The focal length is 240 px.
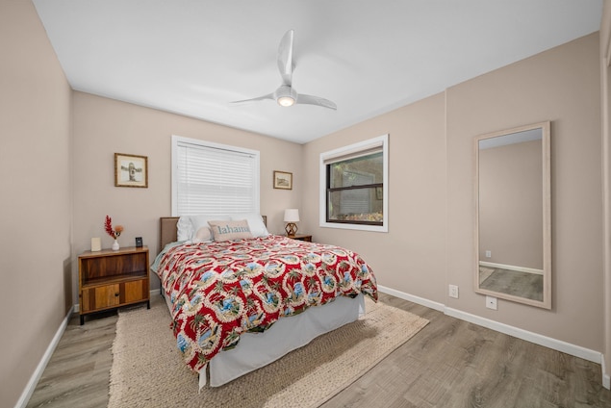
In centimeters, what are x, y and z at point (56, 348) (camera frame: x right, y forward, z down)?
(-207, 200, 120)

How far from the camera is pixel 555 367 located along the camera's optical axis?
1805 millimetres

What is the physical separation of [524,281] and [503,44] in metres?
2.10

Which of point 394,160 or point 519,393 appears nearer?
point 519,393

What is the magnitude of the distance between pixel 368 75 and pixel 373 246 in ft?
7.54

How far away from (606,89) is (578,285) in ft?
4.81

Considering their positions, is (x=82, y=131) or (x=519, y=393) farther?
(x=82, y=131)

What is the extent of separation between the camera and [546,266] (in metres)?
2.06

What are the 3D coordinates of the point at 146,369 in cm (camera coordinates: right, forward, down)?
(-116, 176, 120)

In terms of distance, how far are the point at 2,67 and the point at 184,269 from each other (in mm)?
1567

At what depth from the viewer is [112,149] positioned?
9.90 feet

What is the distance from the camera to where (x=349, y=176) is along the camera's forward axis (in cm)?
420

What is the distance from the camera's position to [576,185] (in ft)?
6.39

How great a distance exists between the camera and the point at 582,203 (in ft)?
6.31

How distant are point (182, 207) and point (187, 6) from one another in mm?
2559

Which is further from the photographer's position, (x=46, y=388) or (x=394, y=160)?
(x=394, y=160)

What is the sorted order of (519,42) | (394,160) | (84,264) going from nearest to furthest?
(519,42) → (84,264) → (394,160)

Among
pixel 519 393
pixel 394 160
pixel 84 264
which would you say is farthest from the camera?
pixel 394 160

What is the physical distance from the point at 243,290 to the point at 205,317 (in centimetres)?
28

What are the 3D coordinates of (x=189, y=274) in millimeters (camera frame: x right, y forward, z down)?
(-889, 1844, 542)

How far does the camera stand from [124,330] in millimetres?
2301

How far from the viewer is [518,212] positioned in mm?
2258

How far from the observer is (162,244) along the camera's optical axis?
129 inches
